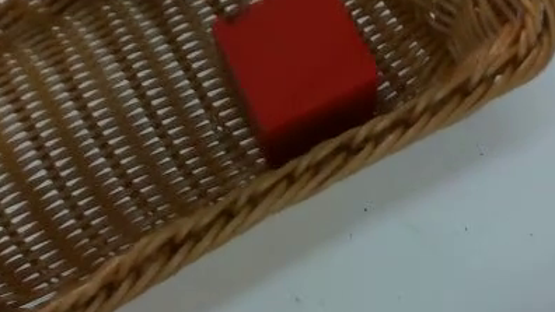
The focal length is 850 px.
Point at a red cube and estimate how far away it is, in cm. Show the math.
Position in the image: (299, 59)
Edges: (242, 95), (361, 39)
Size in pixels = √((361 − 242)² + (95 − 39)²) = 132 px
Actual size ≈ 6.2 cm
Depth = focal length × actual size / size in pixels = 850 × 6.2 / 132 = 39.9 cm
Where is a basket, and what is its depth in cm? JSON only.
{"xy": [24, 146], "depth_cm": 50.2}
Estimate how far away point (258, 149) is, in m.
0.489
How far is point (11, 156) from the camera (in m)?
0.499
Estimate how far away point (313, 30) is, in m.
0.414
